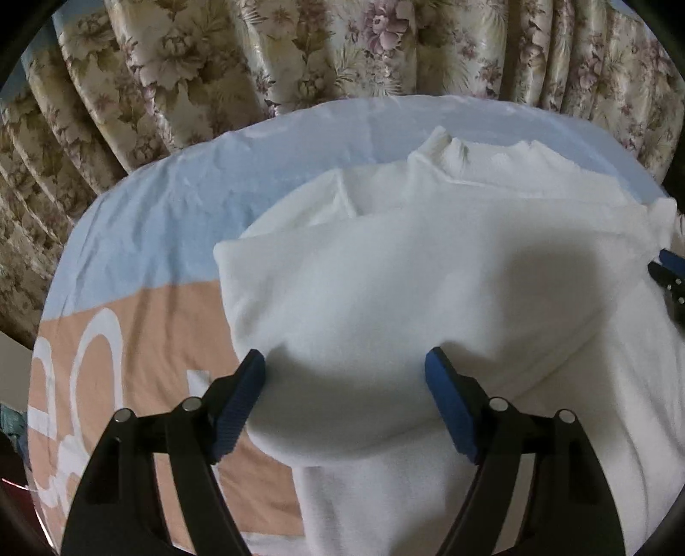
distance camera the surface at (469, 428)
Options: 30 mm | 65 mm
65 mm
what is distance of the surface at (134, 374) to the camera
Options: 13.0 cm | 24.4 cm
13.0 cm
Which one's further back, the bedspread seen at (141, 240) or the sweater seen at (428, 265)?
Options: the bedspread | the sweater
the bedspread
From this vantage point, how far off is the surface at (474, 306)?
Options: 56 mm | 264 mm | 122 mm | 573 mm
122 mm
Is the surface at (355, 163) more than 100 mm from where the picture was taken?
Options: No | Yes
Yes
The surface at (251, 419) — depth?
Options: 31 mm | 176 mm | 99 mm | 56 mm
99 mm
